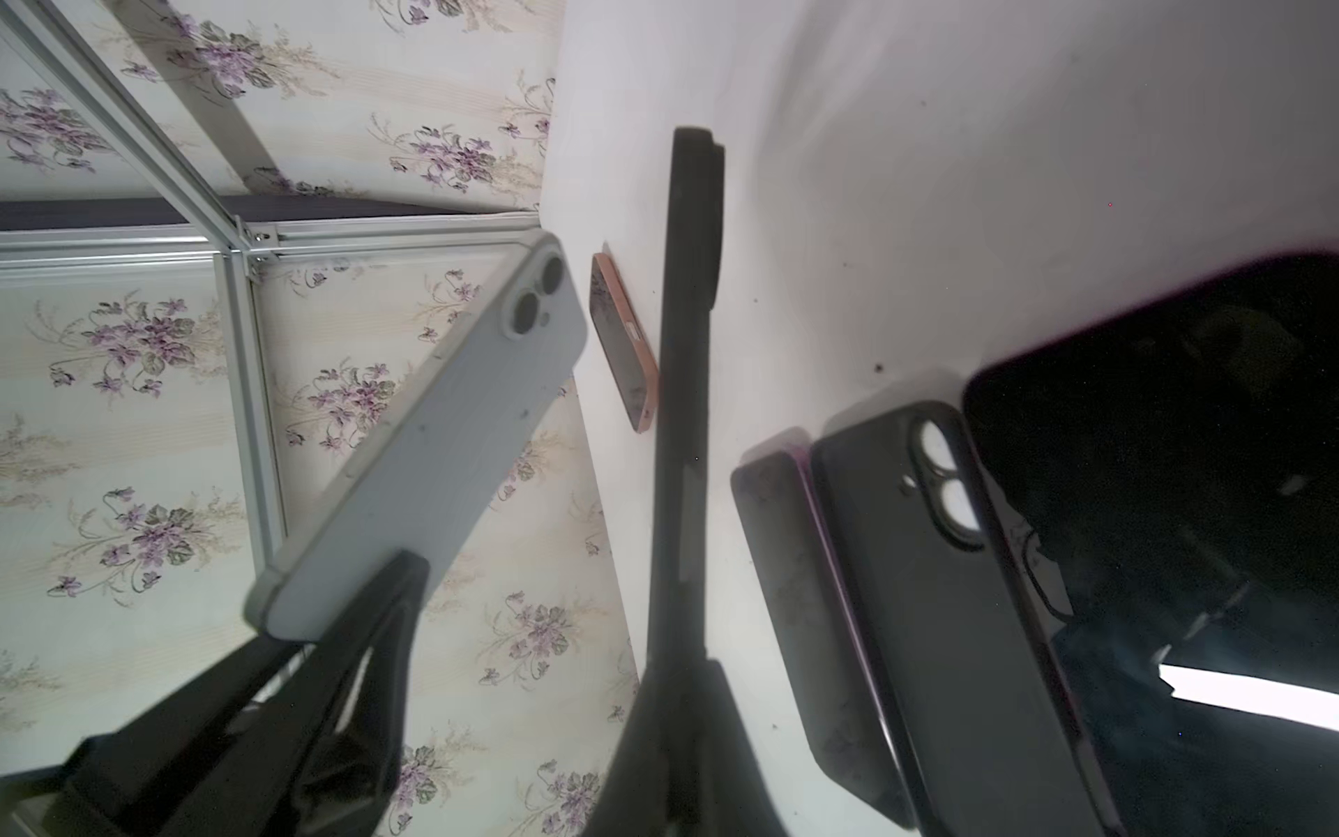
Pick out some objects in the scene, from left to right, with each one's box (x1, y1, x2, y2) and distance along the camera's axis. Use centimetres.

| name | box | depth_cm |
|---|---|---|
| orange smartphone | [589, 253, 658, 433] | 38.8 |
| black smartphone | [731, 450, 914, 828] | 21.3 |
| black smartphone | [812, 402, 1104, 837] | 14.5 |

